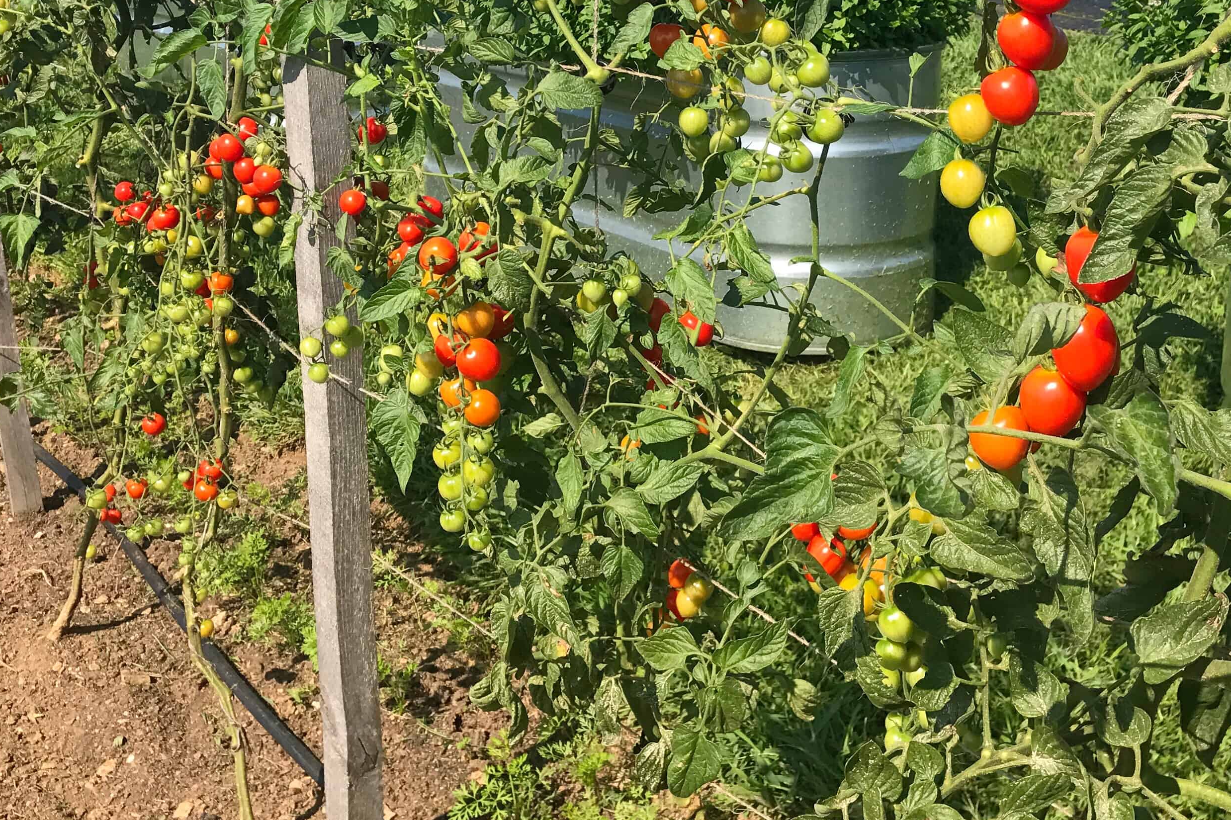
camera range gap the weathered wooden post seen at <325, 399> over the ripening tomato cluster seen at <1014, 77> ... 0.70 meters
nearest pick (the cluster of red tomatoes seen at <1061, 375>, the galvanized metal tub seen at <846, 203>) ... the cluster of red tomatoes
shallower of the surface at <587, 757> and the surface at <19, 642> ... the surface at <587, 757>
